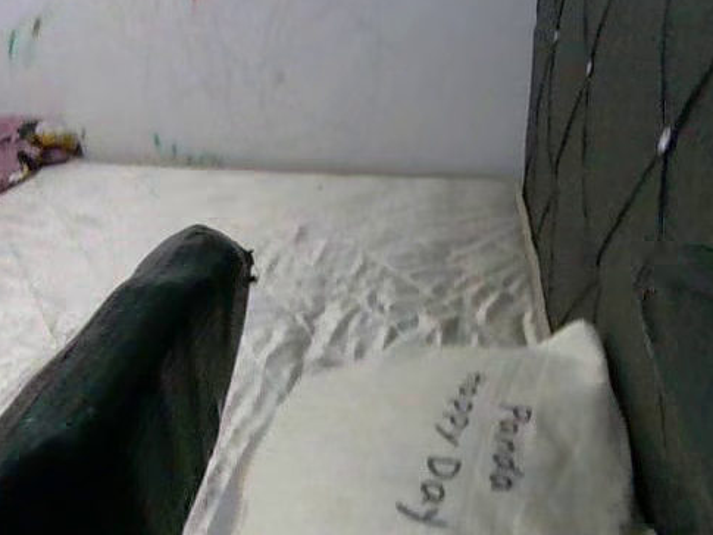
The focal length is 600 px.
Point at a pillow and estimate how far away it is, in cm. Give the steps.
Position in the image: (422, 469)
Opposite edges: (253, 459), (628, 457)
Apparent size = sqrt((628 - 253)**2 + (459 - 457)**2) = 375 px
Real size ~ 26.2 cm
Distance from the camera = focal length * real size / apparent size = 600 * 26.2 / 375 = 41.9 cm
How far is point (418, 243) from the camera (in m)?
1.01
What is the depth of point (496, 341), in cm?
77.9
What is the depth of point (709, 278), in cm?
8.5
